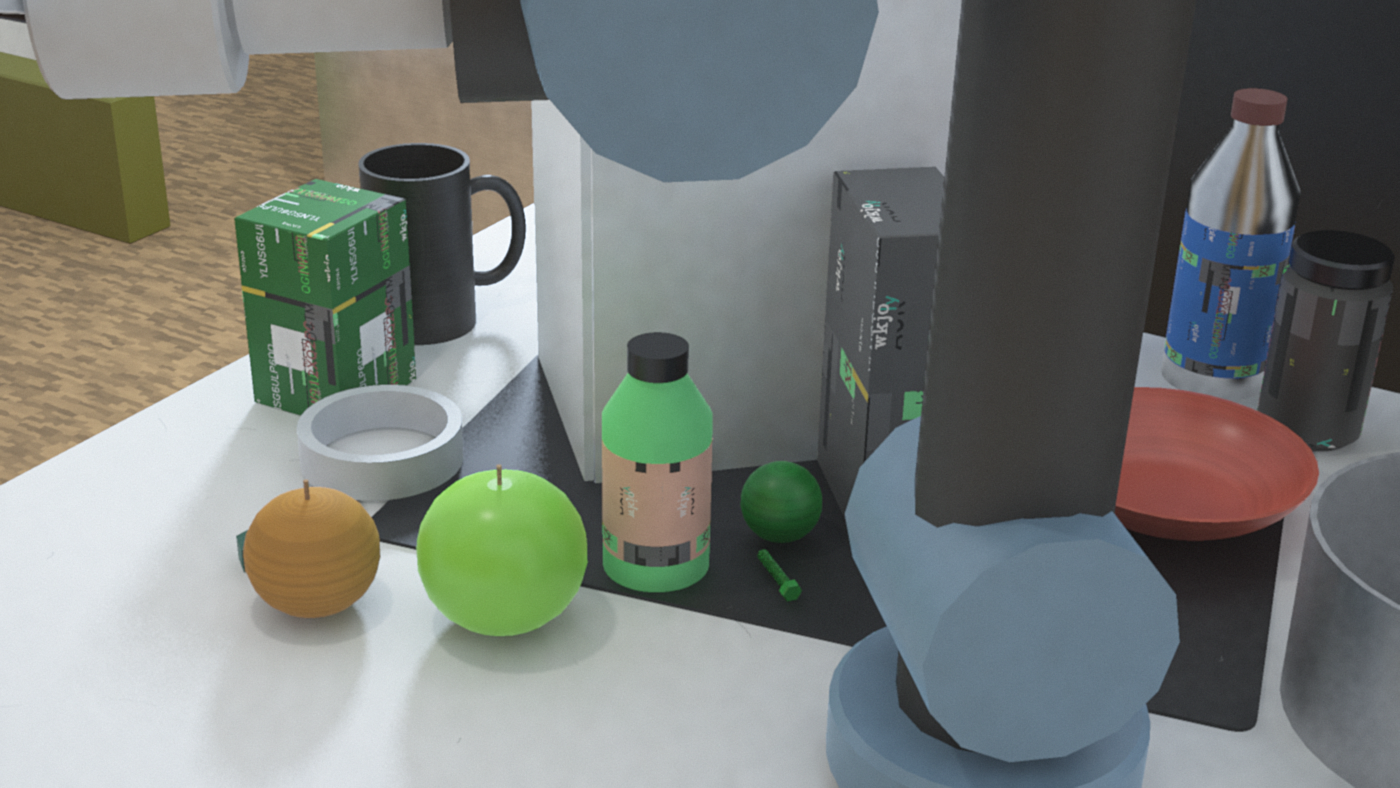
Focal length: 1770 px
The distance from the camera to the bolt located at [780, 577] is 89.1 cm.
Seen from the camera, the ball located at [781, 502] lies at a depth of 90.7 cm.
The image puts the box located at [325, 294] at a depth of 100.1 cm.
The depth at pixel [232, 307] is 303.9 cm.
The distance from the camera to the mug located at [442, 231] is 111.1 cm.
